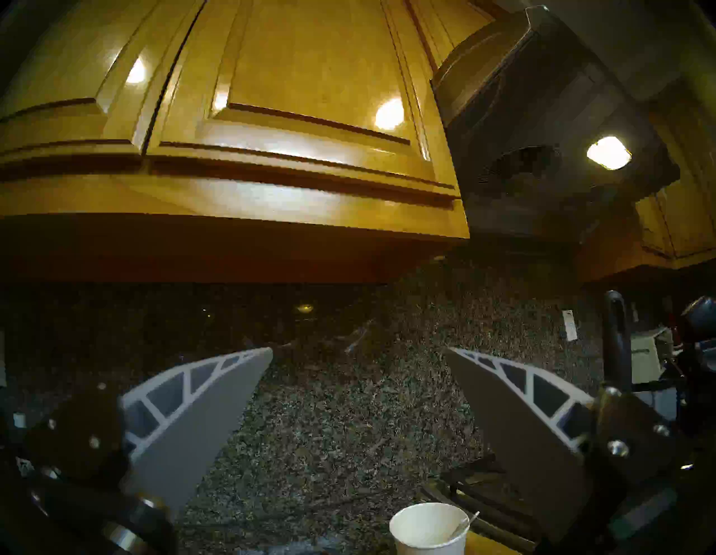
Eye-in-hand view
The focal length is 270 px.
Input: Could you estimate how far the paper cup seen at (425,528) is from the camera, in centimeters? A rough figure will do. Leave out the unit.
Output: 28
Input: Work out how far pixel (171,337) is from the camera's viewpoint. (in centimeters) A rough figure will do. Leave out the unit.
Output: 46
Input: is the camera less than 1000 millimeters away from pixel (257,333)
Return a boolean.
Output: True
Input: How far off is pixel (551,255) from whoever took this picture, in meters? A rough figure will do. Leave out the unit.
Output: 0.97
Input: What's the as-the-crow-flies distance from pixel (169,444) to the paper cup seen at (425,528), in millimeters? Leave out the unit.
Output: 365
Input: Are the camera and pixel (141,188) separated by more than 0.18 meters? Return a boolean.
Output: True
